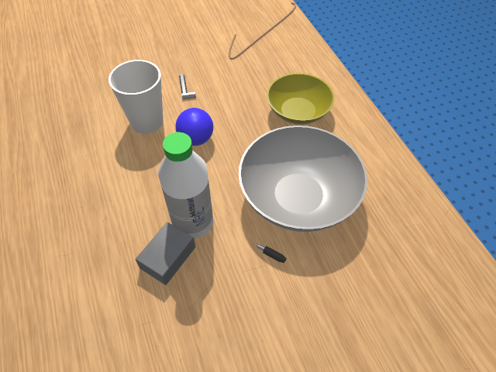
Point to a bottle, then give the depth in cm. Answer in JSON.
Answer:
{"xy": [185, 186], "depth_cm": 47.2}

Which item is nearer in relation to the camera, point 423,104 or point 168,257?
point 168,257

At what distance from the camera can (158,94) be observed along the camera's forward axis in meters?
0.62

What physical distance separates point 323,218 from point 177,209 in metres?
0.20

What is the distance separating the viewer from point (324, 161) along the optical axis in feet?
2.04

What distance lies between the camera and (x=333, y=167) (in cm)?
61.4

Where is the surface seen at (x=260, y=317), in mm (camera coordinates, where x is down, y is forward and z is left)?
(156, 508, -15)

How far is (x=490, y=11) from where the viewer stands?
94.07 inches

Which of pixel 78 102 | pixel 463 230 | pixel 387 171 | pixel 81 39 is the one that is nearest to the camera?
pixel 463 230

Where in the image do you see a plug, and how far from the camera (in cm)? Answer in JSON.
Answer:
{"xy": [272, 253], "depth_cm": 54.4}

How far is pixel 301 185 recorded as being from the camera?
612mm

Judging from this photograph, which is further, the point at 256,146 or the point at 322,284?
the point at 256,146

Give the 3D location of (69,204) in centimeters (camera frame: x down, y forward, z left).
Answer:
(2.5, 59.7, 24.9)

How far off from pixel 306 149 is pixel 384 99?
1505 millimetres

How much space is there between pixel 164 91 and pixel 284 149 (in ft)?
0.80

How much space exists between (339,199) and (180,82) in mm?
339

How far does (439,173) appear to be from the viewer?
1742mm

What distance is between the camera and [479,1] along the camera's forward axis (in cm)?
244.5

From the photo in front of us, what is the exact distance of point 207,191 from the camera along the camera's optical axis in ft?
1.67
